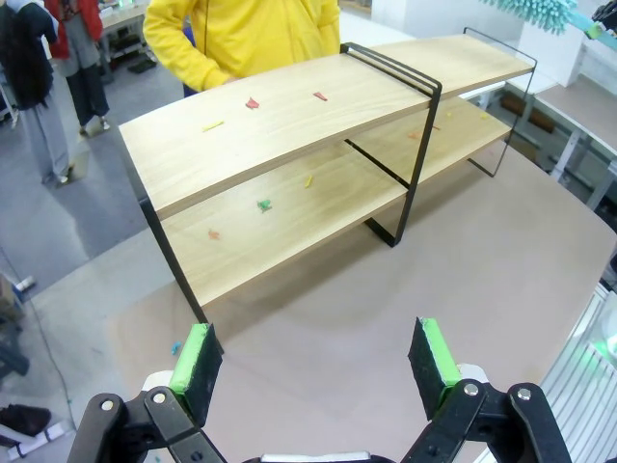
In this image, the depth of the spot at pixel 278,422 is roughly 49.5 cm.
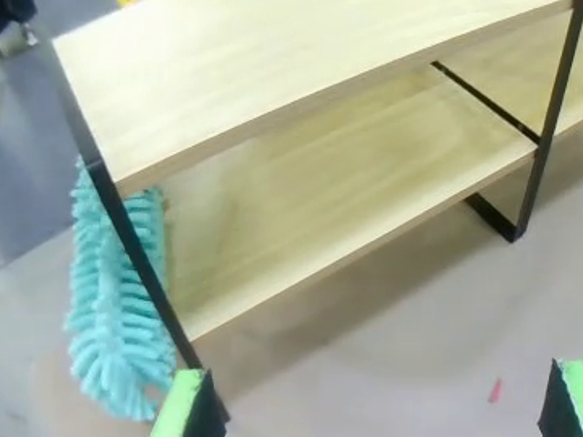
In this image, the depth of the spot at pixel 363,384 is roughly 59.1 cm.
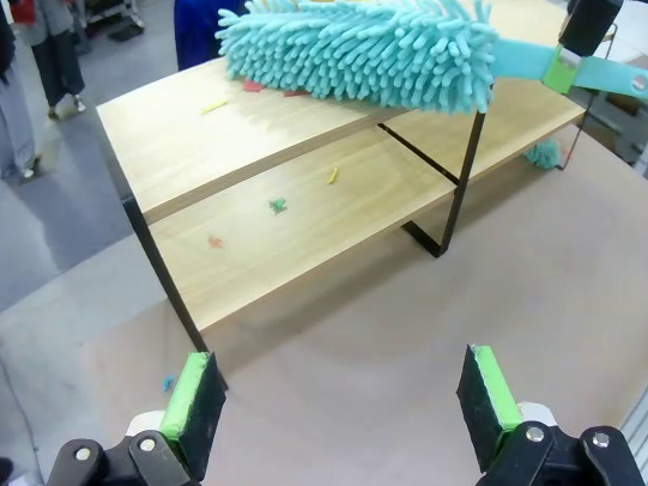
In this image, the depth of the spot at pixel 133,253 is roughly 174.0 cm.
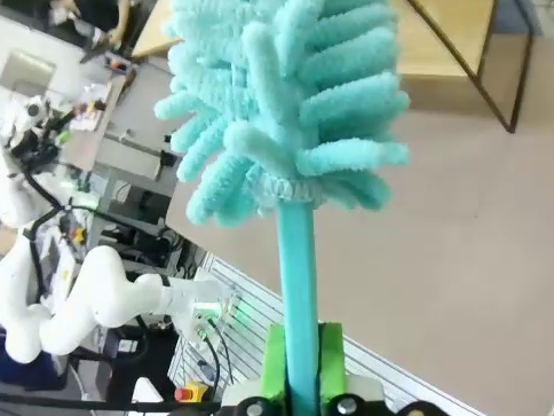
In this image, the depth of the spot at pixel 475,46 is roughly 47.1 cm.
